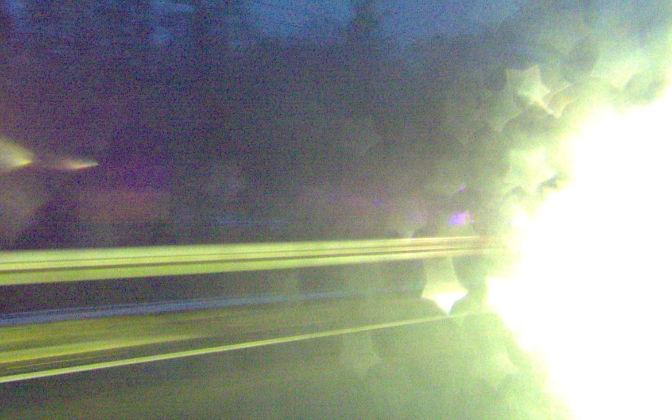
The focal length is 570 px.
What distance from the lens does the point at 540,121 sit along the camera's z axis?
142 ft

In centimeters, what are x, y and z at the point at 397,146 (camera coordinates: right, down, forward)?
(486, -496, 4612)

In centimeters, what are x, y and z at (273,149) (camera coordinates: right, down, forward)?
(-450, -413, 4003)

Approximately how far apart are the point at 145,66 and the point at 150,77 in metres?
6.71

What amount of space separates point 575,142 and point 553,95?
5302 millimetres

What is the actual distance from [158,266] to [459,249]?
15.0 ft

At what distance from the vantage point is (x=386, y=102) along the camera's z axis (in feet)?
132

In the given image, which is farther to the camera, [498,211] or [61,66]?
[498,211]

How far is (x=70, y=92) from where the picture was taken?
36.2 metres

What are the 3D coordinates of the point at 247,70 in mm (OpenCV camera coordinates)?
(-6759, -10236, 42537)

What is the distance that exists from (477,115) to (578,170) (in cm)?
903

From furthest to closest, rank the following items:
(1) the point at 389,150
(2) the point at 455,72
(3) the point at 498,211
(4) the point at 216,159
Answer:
(1) the point at 389,150 → (4) the point at 216,159 → (2) the point at 455,72 → (3) the point at 498,211

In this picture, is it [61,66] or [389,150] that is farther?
[389,150]

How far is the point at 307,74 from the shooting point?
43636 millimetres

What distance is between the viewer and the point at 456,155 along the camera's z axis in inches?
1595

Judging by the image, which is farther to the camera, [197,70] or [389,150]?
[389,150]

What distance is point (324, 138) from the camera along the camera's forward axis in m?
43.0

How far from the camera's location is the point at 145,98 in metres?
40.5

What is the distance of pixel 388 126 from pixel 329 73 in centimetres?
634

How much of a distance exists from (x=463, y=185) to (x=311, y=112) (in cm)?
1320

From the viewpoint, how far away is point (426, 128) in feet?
131

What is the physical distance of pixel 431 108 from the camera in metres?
40.1

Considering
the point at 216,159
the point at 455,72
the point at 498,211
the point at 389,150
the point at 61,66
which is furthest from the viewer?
the point at 389,150
